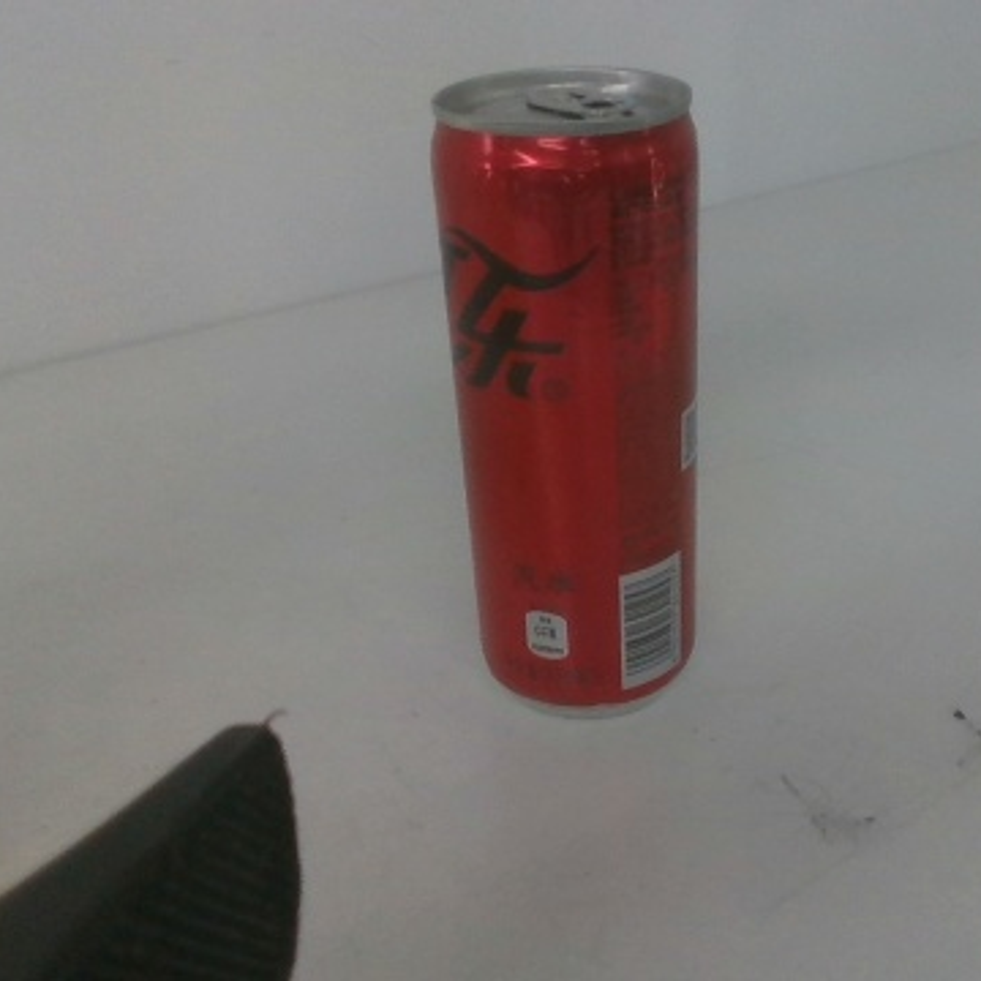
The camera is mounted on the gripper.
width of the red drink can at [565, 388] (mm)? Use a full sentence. The physical width of the red drink can at [565, 388] comes out to 54 mm.
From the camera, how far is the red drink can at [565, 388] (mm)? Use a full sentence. In this image, the depth of the red drink can at [565, 388] is roughly 263 mm.
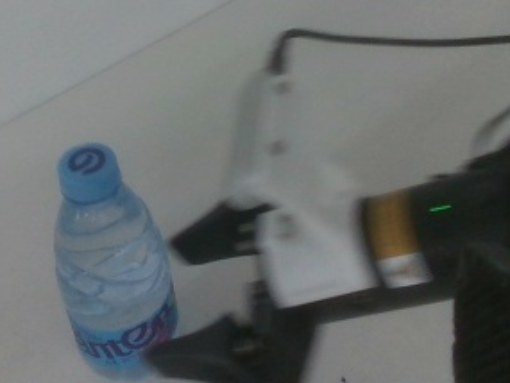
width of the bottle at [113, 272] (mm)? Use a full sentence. The physical width of the bottle at [113, 272] comes out to 65 mm.
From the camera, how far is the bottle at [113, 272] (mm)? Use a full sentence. In this image, the depth of the bottle at [113, 272] is roughly 440 mm.
